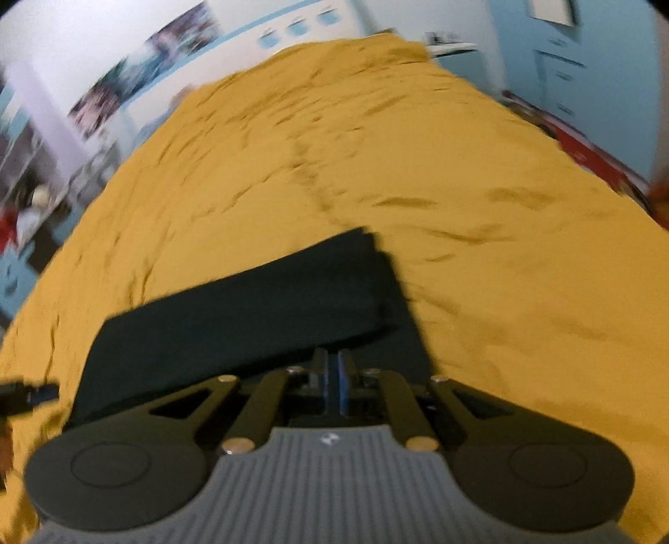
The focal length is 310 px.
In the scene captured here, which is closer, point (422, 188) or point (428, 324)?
point (428, 324)

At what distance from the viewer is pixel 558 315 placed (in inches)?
6.48

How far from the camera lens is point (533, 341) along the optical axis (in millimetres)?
163

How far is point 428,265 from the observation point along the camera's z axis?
0.824ft

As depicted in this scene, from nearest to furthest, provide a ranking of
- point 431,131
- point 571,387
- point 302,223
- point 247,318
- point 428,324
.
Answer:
point 571,387
point 428,324
point 247,318
point 302,223
point 431,131

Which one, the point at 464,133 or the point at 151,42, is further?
the point at 151,42

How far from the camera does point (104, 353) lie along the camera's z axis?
0.352m

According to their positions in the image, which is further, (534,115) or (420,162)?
(534,115)

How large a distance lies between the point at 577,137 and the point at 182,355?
172.4cm

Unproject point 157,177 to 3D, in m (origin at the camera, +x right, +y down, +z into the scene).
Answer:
(-0.613, -0.369, 0.940)

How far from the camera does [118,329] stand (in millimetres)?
378

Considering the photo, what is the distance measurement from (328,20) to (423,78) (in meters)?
1.023

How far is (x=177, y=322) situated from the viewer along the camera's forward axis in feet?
1.088

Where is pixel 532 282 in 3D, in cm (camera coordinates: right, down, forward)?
(14.4, 0.1, 19.0)

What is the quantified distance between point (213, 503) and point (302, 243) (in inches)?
12.02

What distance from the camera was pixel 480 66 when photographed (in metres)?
1.061

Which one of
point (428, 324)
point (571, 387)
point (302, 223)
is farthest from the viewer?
point (302, 223)

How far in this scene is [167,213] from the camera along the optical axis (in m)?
0.643

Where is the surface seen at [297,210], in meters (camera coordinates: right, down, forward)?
(-0.043, -0.089, 0.386)

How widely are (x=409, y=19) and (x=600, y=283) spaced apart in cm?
180.3

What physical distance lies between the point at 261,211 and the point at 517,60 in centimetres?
178.6

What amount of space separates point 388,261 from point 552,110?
164.0cm

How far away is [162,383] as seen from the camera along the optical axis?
0.272 meters
